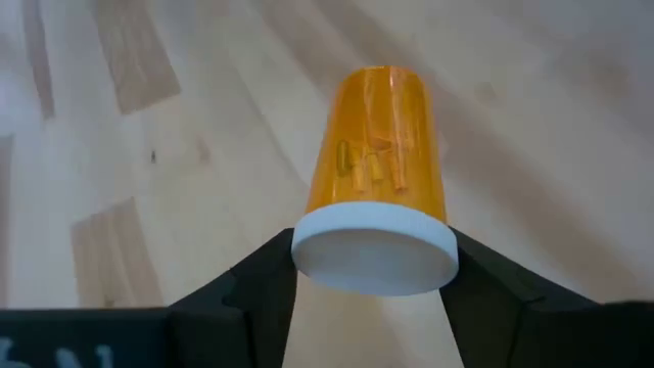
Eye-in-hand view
Query: Of point column 441, row 150 and point column 556, row 58, which one is farther from the camera?
Result: point column 556, row 58
Query: From the camera's viewpoint, is point column 625, row 180 closer in than point column 416, row 261?
Result: no
Query: Check if point column 313, row 61 is closer to camera than point column 362, row 96.
Result: no
Query: how far is it point column 362, row 96 to point column 441, row 150
Result: about 11.4 cm
Query: Is the gap between the camera and point column 205, row 154 smaller than 40 cm?
Result: yes
Query: In the actual world, point column 625, row 180 is how far from point column 313, row 61?
Result: about 21.5 cm
